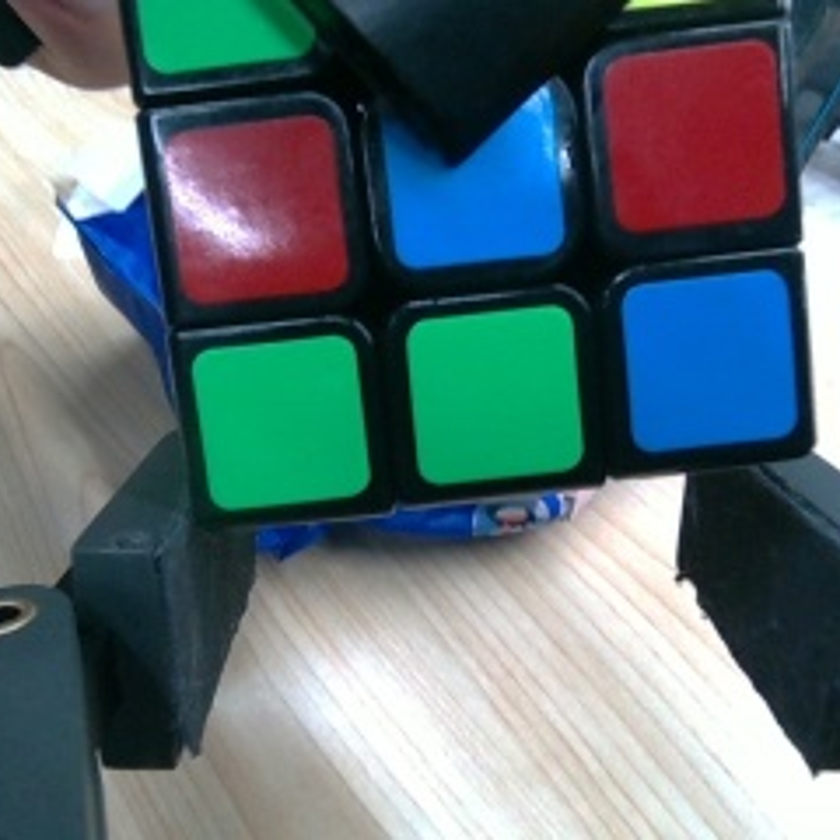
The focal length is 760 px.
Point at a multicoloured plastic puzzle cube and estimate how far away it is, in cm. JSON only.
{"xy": [505, 323], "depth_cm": 6.5}
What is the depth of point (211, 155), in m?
0.063
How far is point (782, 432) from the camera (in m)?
0.067
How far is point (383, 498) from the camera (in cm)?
6.9
